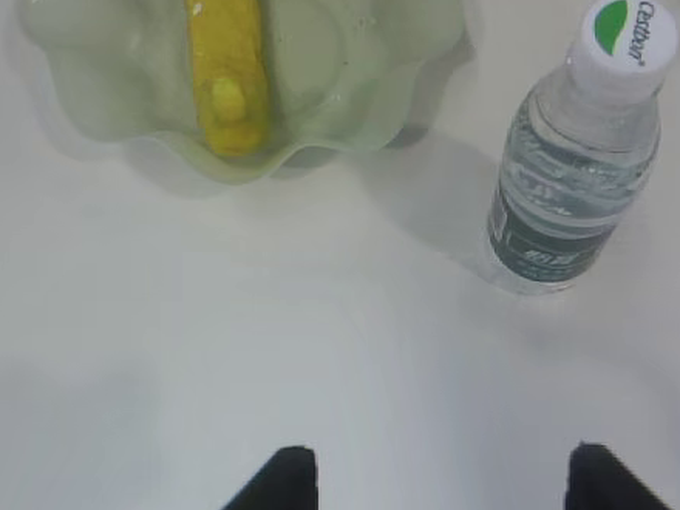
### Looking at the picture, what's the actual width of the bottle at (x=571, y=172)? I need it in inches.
2.2

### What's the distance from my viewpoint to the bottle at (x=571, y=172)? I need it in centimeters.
28.4

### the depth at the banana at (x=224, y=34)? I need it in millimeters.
397

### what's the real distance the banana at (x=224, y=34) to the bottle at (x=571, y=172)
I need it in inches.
8.5

